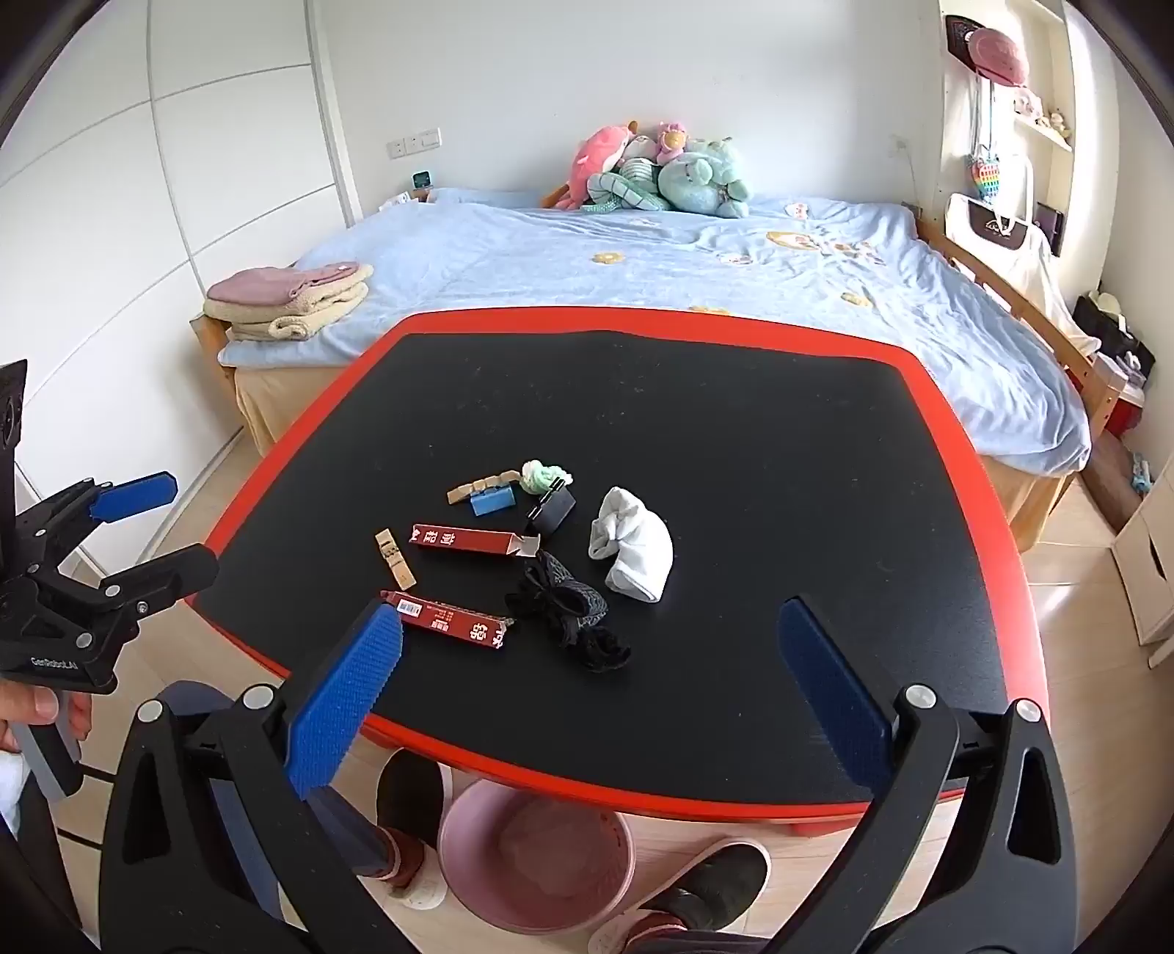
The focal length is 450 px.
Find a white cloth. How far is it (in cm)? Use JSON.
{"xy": [629, 531], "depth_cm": 26.5}
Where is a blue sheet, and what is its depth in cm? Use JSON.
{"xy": [817, 263], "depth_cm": 85.7}
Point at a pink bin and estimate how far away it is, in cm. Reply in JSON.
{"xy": [532, 862], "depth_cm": 44.5}
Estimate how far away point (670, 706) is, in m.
0.218
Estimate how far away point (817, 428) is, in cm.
36.4
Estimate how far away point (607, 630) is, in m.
0.243
